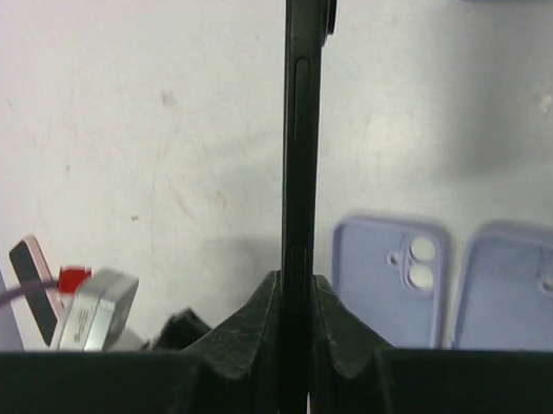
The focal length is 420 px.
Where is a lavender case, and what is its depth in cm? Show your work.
Pixel: (375, 266)
Edges: (332, 277), (444, 286)
Size in the image = sqrt((444 - 332)^2 + (286 - 277)^2) = 112 px
True size ≈ 7.6 cm
Depth = focal length * true size / size in the image = 420 * 7.6 / 112 = 28.5 cm
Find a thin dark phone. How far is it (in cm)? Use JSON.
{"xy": [29, 268], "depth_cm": 55.1}
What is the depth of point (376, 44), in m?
0.238
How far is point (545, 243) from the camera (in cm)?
21.0
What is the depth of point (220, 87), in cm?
31.1
